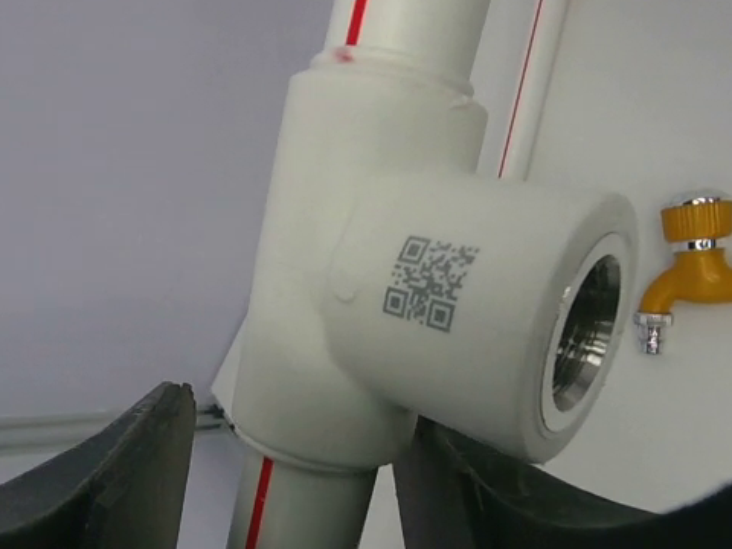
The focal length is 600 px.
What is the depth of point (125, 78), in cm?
48.5
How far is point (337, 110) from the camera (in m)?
0.09
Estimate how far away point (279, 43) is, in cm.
54.2
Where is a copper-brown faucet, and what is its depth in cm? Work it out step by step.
Pixel: (700, 276)
Edge pixels: (672, 204), (714, 303)
Apparent span = √((714 − 672)² + (303 − 204)²) = 108 px
Actual span ≈ 6.7 cm
Depth = focal length × actual span / apparent span = 600 × 6.7 / 108 = 37.2 cm
